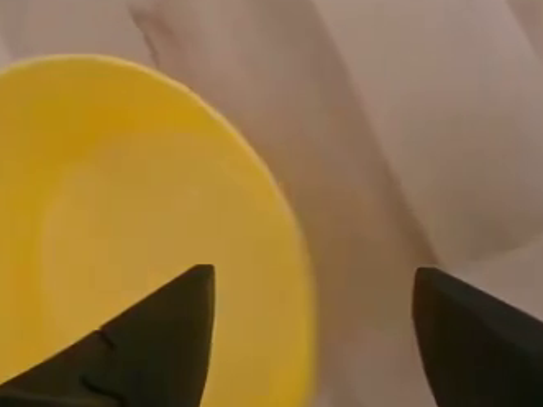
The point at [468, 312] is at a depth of 8.3 centimetres.
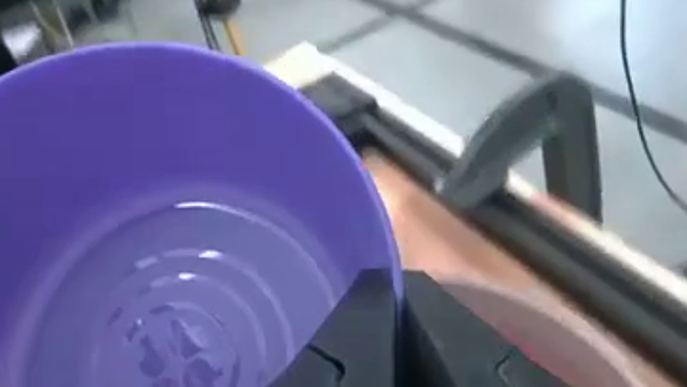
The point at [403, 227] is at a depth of 31.6 centimetres.
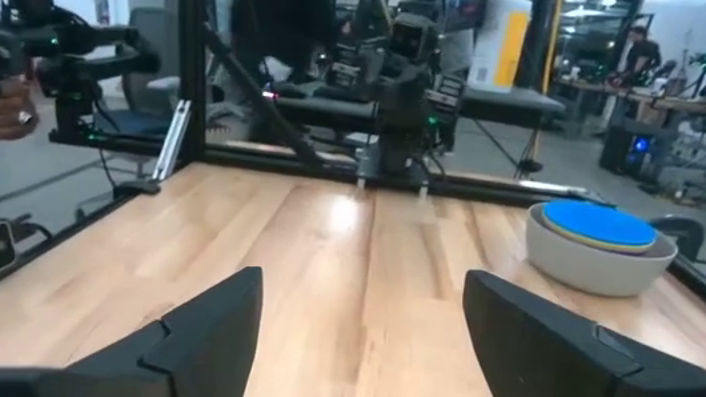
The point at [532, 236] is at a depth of 54.1 centimetres.
